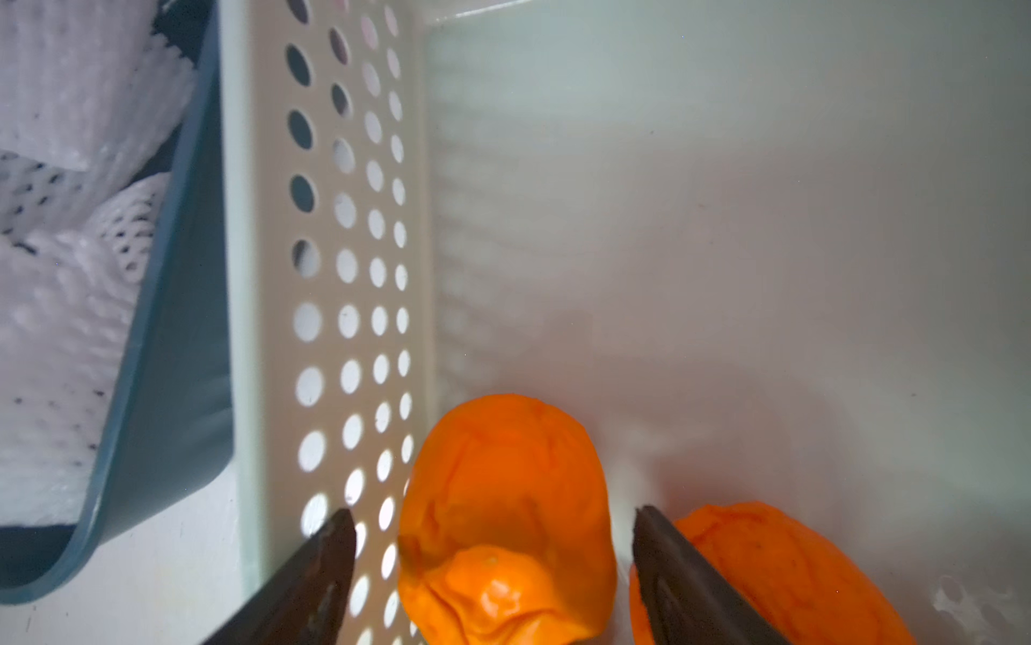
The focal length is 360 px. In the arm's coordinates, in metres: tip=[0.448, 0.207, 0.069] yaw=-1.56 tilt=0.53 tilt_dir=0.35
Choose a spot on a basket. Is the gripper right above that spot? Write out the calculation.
Basket: at (334, 223)
Where the gripper would land: (499, 528)
Offset right in the image ≈ -0.048 m
Offset up in the image ≈ 0.077 m
Image right, in the arm's axes = (cos(yaw), sin(yaw)) = (cos(-1.56), sin(-1.56)) = (0.011, -1.000)
Image up, in the arm's axes = (-sin(yaw), cos(yaw)) = (1.000, 0.011)
Move = offset right × image right + offset up × image up = -0.048 × (0.011, -1.000) + 0.077 × (1.000, 0.011) = (0.076, 0.049) m
Target = tip + move = (0.448, 0.207) + (0.076, 0.049) = (0.524, 0.256) m
Length of the move = √(0.076² + 0.049²) = 0.090 m
Lined up (within 0.02 m)? 0.090 ≥ 0.02, so no
